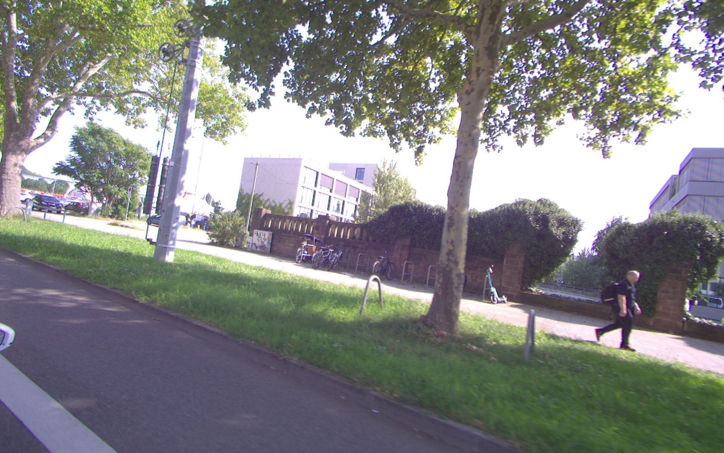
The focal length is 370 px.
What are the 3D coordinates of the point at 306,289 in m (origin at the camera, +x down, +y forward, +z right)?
(1.07, 7.80, -1.21)

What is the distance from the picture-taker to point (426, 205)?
1604cm

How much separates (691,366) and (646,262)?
6297mm

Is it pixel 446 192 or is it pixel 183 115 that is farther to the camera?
pixel 183 115

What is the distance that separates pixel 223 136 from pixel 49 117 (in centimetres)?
848

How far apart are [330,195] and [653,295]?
61.3 metres

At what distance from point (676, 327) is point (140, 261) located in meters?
15.3

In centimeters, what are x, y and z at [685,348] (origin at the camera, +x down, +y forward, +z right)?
(258, 890, 770)

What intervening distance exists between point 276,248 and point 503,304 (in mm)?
12592

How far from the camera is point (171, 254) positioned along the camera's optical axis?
34.9 ft

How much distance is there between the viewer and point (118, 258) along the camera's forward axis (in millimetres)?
8713

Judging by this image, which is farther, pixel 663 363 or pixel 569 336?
pixel 569 336

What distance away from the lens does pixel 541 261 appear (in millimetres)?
14287

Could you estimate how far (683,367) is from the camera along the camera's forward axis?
6447 millimetres

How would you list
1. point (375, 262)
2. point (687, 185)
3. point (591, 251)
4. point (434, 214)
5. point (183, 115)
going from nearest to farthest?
point (183, 115) → point (375, 262) → point (434, 214) → point (687, 185) → point (591, 251)

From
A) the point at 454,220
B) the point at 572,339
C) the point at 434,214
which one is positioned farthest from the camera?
the point at 434,214

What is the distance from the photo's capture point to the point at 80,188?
39.3 metres

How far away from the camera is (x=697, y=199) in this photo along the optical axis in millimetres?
37911

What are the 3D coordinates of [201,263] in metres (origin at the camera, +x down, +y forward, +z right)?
(0.73, 10.62, -4.62)

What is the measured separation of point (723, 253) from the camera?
11871mm

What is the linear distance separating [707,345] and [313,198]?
60.5m

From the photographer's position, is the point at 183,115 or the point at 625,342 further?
the point at 183,115

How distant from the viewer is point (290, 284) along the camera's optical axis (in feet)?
29.2
